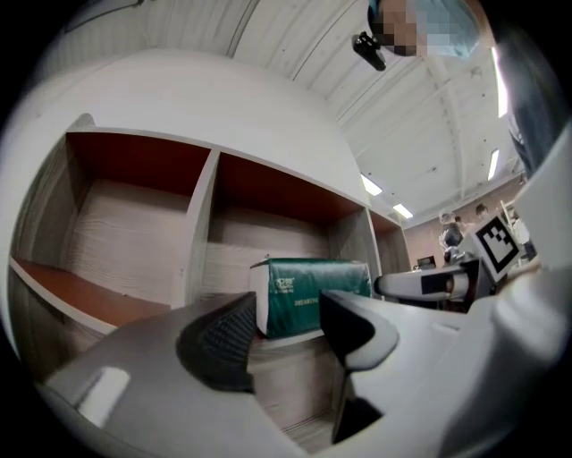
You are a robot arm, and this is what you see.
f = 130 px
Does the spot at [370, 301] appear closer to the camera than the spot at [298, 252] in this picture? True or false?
True.
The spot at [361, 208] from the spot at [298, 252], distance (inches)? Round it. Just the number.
7
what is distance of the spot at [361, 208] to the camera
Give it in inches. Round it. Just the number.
11
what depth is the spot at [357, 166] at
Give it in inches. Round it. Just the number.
29
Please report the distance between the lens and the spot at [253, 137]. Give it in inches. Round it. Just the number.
15
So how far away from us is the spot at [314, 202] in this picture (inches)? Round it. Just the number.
11
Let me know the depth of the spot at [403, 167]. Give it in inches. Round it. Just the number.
74
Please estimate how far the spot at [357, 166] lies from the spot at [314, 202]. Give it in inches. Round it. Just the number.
26
